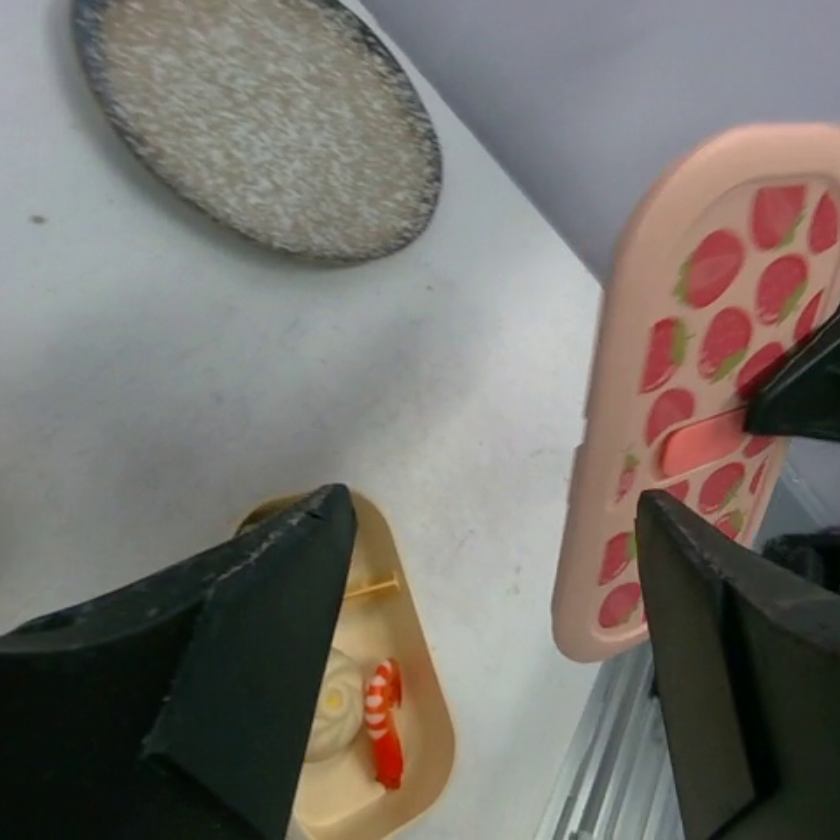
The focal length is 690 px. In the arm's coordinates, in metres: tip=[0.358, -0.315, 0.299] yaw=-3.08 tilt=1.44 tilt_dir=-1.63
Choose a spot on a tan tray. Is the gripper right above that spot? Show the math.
Tan tray: at (340, 800)
Spot straight below the gripper: (143, 672)
Offset right in the image ≈ 0.114 m
Offset up in the image ≈ -0.055 m
Image right, in the arm's axes = (cos(yaw), sin(yaw)) = (cos(-3.08), sin(-3.08)) = (-0.998, -0.062)
Image up, in the arm's axes = (-sin(yaw), cos(yaw)) = (0.062, -0.998)
Move = offset right × image right + offset up × image up = 0.114 × (-0.998, -0.062) + (-0.055) × (0.062, -0.998) = (-0.117, 0.048) m
Goal = tip + move = (0.358, -0.315) + (-0.117, 0.048) = (0.241, -0.267) m
Length of the move = √((-0.117)² + 0.048²) = 0.126 m
Lined up (within 0.02 m)? 0.126 ≥ 0.02, so no
